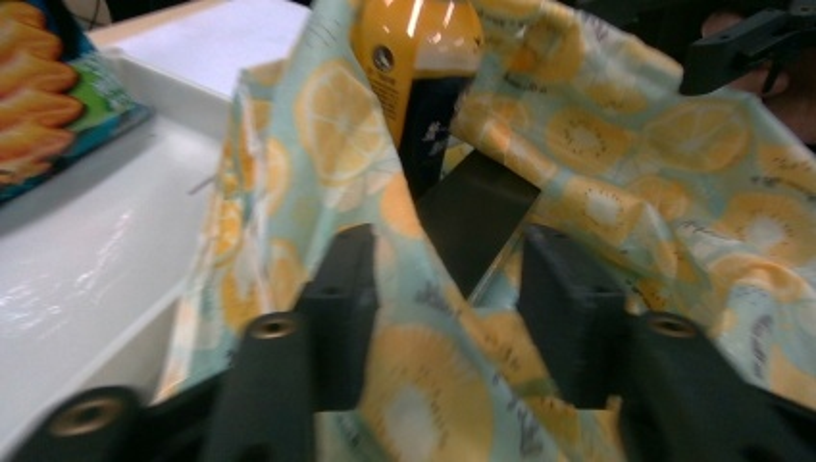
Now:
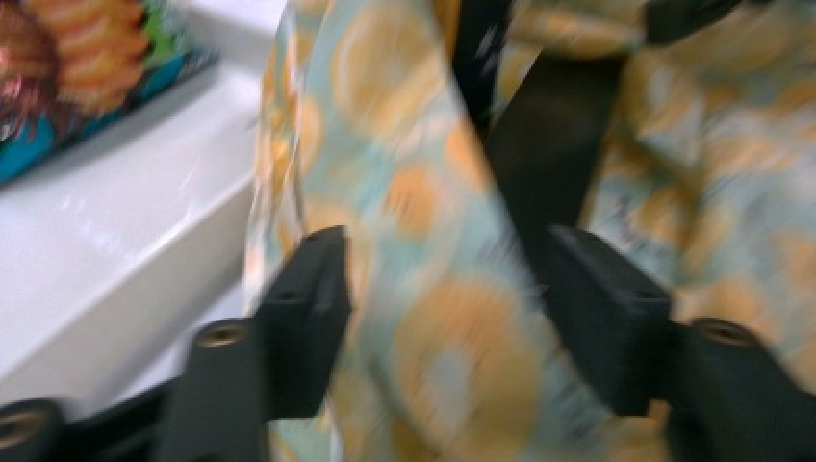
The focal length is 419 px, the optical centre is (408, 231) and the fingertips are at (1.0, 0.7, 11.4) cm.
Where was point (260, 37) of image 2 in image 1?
[199, 92]
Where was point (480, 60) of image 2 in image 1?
[428, 142]
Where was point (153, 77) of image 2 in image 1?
[85, 138]
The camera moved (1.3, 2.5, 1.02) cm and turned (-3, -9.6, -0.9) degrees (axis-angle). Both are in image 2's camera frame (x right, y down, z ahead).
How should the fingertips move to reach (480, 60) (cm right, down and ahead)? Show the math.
Same point in image 1: (428, 142)
Lens distortion: small
Without the rotation = (428, 142) rotated by (3, 9.6, 0.9) degrees = (502, 117)
Disparity in y = 117 - 60 = 57 px
Pixels from centre = 117 - 231 = -114 px
Depth = (focal length × move down - pixels from centre × move ahead) / disparity = (419 × 2.5 - (-114) × 1.02) / 57 = (1047.5 - (-116.28)) / 57 = 1163.78 / 57 = 20.4 cm
Right of the camera = (x - centre x) × depth / focal length = (480 - 408) × 20.4 / 419 = 3.5 cm
Down from the camera = (y - centre y) × depth / focal length = (60 - 231) × 20.4 / 419 = -8.3 cm
Offset = (right, down, depth) - fingertips = (3.5, -8.3, 20.4) - (1.0, 0.7, 11.4) = (2.5, -9.0, 9.0) cm
If I closed now, would that point be between the fingertips? no
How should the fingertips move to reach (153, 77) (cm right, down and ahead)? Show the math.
Same point in image 1: (85, 138)
Lens distortion: small
Without the rotation = (85, 138) rotated by (3, 9.6, 0.9) degrees = (183, 121)
Disparity in y = 121 - 77 = 44 px
Pixels from centre = 121 - 231 = -110 px
Depth = (focal length × move down - pixels from centre × move ahead) / disparity = (419 × 2.5 - (-110) × 1.02) / 44 = (1047.5 - (-112.2)) / 44 = 1159.7 / 44 = 26.4 cm
Right of the camera ≈ -16.3 cm
Down from the camera ≈ -9.8 cm
Offset = (right, down, depth) - fingertips = (-16.3, -9.8, 26.4) - (1.0, 0.7, 11.4) = (-17.3, -10.5, 15.0) cm
If I closed now, would that point be between the fingertips? no
